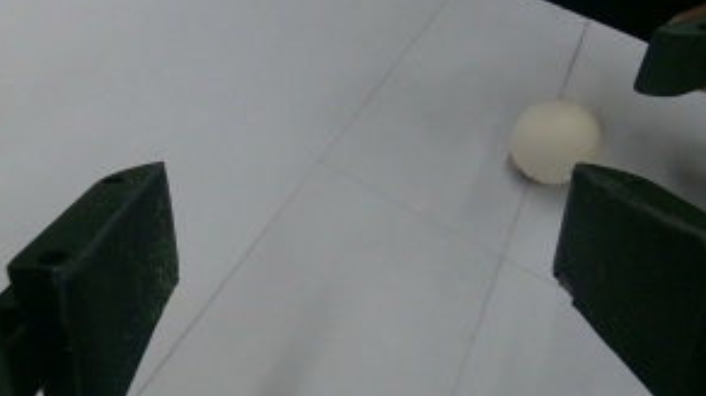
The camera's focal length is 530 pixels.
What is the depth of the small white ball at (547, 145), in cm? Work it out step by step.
Real span ~ 3.9 cm
Endpoints: (521, 172), (584, 109)
Span in the image = sqrt((584 - 521)**2 + (172 - 109)**2) = 89 px
Distance from the camera = focal length * real span / span in the image = 530 * 3.9 / 89 = 23.2 cm
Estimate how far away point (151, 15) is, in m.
0.28
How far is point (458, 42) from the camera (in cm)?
33.1
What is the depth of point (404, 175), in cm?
24.8
